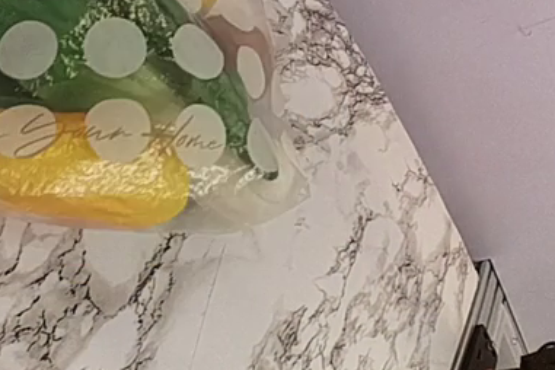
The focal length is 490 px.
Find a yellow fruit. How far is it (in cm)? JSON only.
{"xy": [66, 182], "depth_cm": 18.5}
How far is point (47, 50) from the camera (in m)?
0.199
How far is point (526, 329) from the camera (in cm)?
63.6
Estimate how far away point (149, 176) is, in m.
0.205
